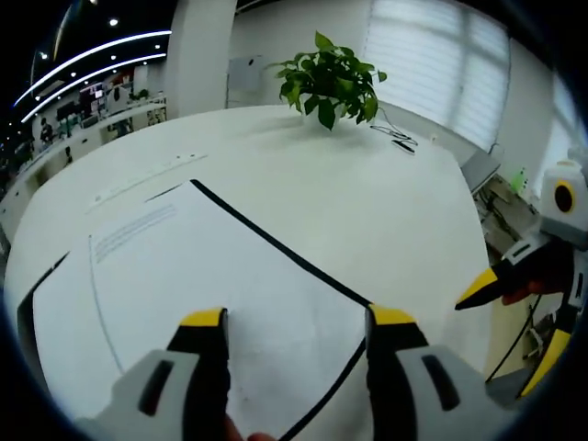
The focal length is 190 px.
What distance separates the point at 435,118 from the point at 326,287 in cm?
222.1

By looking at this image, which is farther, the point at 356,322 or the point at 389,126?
the point at 389,126

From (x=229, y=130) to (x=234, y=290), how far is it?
1.769ft

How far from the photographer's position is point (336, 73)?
492 mm

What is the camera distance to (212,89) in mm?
2080

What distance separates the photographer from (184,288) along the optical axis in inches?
5.32

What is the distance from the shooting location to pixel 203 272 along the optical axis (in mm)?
150

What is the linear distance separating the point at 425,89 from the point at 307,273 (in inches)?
89.04

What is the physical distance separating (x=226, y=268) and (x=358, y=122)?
713mm

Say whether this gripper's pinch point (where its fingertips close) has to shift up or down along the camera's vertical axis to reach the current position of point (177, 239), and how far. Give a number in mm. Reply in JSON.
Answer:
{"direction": "up", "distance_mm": 39}

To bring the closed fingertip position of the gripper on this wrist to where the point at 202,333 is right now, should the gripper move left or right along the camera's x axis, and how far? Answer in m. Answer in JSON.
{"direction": "left", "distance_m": 0.046}

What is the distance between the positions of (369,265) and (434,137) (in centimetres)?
153.0

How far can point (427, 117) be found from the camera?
1.481 m

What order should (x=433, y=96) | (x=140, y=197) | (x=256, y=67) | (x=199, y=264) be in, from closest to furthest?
(x=199, y=264) → (x=140, y=197) → (x=433, y=96) → (x=256, y=67)

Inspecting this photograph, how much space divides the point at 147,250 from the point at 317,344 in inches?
7.17

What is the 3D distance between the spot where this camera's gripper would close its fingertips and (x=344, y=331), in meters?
0.041

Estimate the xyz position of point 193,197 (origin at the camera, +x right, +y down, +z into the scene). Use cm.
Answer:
(-13.8, -3.0, 23.2)

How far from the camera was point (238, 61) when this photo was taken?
90.25 inches

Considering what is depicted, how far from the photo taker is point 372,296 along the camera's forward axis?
16.3cm

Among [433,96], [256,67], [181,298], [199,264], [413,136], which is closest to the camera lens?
[181,298]

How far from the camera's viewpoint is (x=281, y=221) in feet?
0.757

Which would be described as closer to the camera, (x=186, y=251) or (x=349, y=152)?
(x=186, y=251)

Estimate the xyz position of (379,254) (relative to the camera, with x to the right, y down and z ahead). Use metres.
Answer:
(0.096, 0.040, 0.207)

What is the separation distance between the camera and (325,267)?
18.5 cm

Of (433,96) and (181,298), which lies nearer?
(181,298)

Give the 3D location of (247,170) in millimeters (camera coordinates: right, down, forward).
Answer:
(-86, -88, 324)

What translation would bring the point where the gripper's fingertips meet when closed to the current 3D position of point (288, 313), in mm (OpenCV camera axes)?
(-10, 11, 17)
